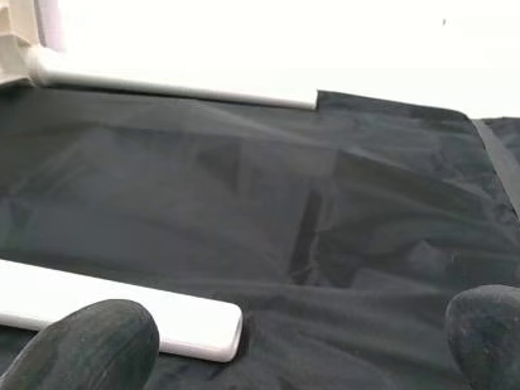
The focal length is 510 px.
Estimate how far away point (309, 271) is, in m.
0.314
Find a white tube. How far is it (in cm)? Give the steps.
Pixel: (51, 67)
Edges: (28, 63), (314, 108)
Span in the image = sqrt((314 - 28)**2 + (108 - 63)**2) = 290 px
Actual span ~ 37.0 cm
Distance = focal length * actual span / span in the image = 510 * 37.0 / 290 = 65.1 cm
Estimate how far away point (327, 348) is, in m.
0.253
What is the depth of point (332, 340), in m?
0.259
